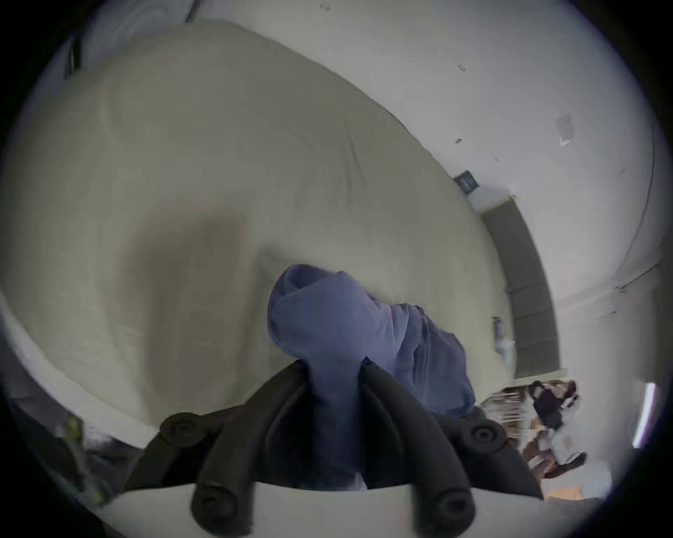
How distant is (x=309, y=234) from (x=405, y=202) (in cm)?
27.9

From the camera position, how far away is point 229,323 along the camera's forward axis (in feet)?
0.50

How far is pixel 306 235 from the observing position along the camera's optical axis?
0.749 ft

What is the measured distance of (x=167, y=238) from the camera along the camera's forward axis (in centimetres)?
13.6

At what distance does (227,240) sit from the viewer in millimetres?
171

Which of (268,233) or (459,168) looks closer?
(268,233)

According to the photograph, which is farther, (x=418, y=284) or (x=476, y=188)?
(x=476, y=188)

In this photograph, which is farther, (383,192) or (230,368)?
(383,192)

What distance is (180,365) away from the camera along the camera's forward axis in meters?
0.12

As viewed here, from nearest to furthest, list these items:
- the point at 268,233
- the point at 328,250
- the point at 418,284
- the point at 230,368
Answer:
1. the point at 230,368
2. the point at 268,233
3. the point at 328,250
4. the point at 418,284

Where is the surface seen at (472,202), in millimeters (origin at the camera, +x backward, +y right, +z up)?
(-1183, 990, 493)

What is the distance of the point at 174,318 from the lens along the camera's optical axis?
12.4 cm

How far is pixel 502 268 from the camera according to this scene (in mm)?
924

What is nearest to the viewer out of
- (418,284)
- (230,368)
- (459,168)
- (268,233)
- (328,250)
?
(230,368)

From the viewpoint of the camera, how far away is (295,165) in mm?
253

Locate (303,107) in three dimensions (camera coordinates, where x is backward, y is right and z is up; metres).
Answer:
(-0.318, -0.069, 0.336)

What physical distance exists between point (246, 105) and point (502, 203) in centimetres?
158.2

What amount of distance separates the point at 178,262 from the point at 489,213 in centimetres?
163.2

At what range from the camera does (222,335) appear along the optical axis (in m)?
0.15

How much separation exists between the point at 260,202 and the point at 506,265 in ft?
4.32

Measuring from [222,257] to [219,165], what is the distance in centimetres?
11.6

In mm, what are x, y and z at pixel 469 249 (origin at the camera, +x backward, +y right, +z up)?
(-645, 501, 79)

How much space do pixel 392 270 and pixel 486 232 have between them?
118.8cm
